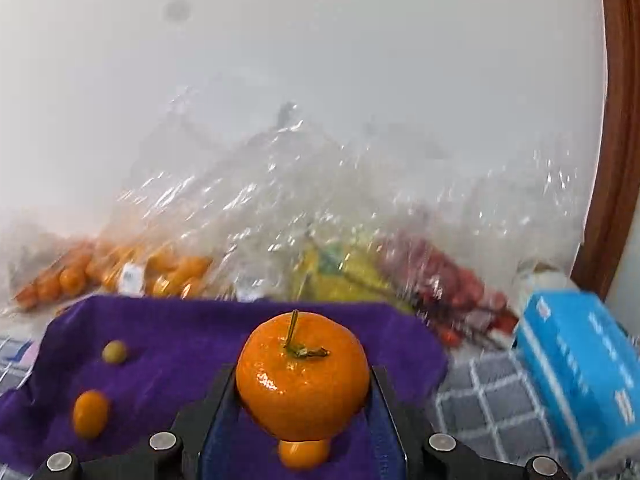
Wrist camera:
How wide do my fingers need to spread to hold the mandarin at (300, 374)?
about 4.1 cm
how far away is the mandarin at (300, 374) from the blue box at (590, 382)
about 22.7 cm
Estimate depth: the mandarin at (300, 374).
about 10.0 cm
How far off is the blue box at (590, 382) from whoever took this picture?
about 18.4 cm
